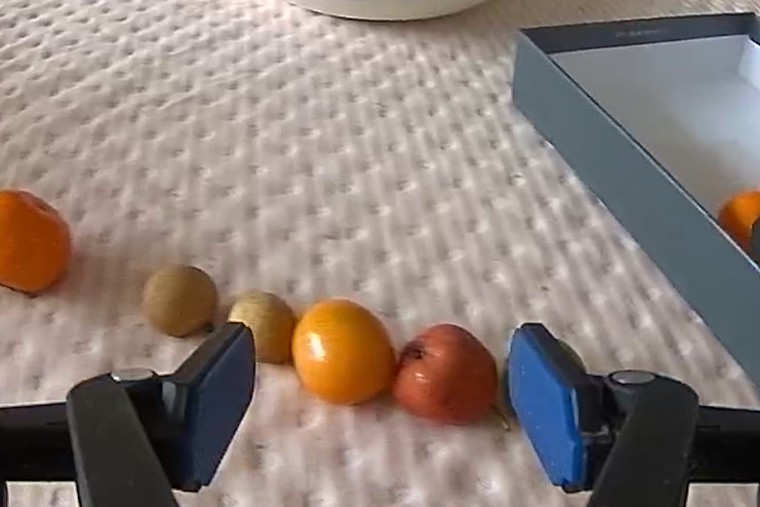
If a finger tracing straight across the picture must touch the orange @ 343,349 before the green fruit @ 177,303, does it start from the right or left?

right

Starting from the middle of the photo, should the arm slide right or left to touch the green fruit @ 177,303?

left

